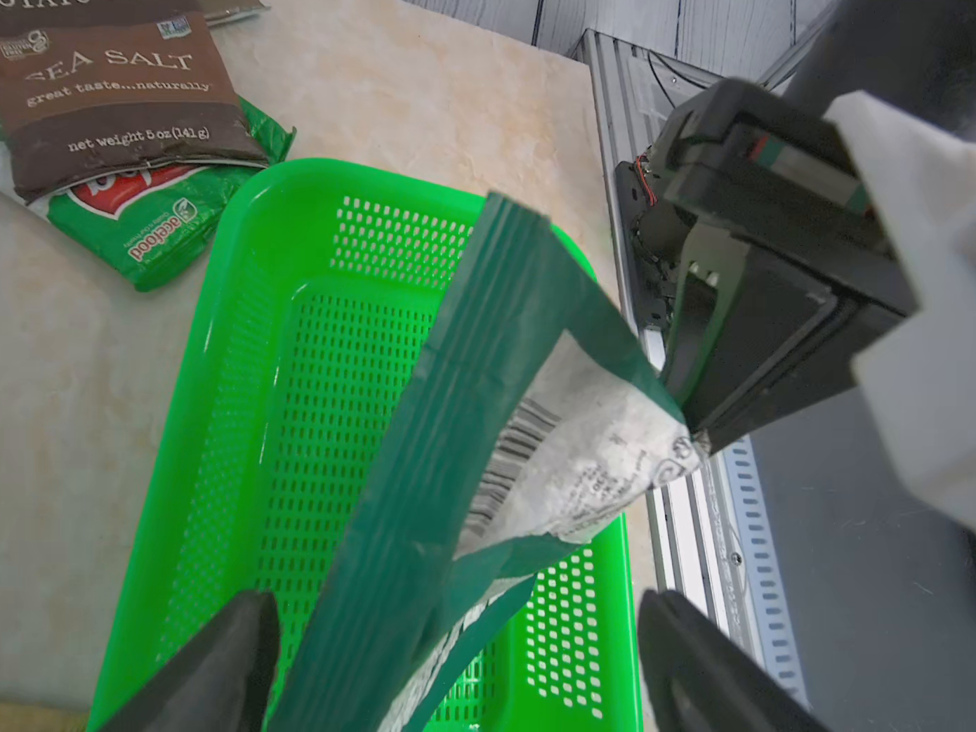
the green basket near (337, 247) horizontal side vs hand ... left
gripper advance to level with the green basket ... 11.3 inches
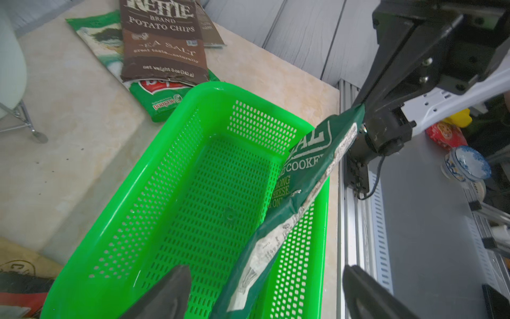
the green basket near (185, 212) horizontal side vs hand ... left
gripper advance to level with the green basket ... 6.6 inches
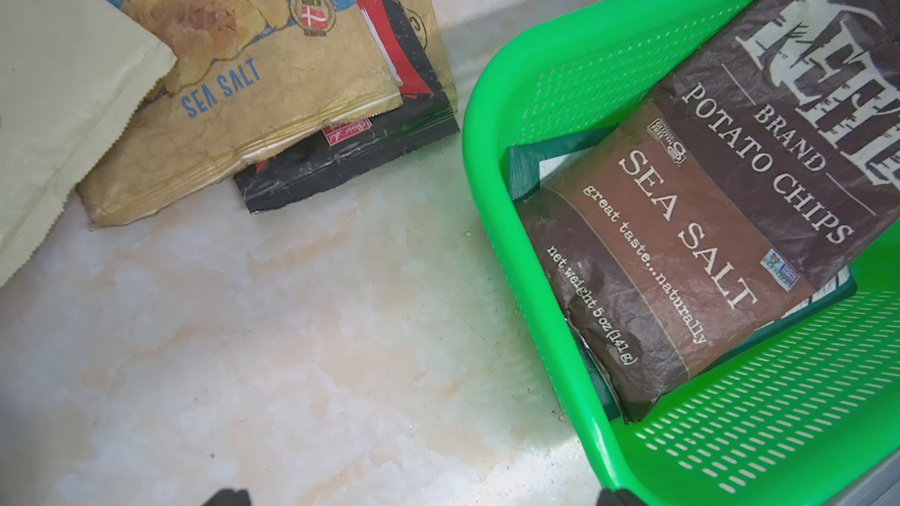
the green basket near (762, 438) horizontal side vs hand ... right
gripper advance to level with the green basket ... 3.7 inches
